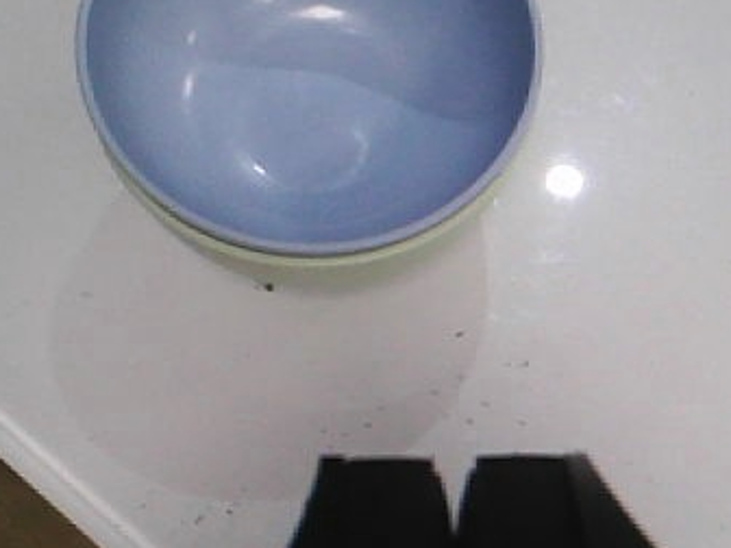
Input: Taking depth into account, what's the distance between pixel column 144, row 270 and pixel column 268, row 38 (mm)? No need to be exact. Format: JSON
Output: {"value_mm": 89}
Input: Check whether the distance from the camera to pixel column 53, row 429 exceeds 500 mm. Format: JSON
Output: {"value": false}
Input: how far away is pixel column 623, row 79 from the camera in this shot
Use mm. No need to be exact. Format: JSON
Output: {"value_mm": 397}
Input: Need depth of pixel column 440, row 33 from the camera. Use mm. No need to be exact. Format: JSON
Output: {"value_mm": 359}
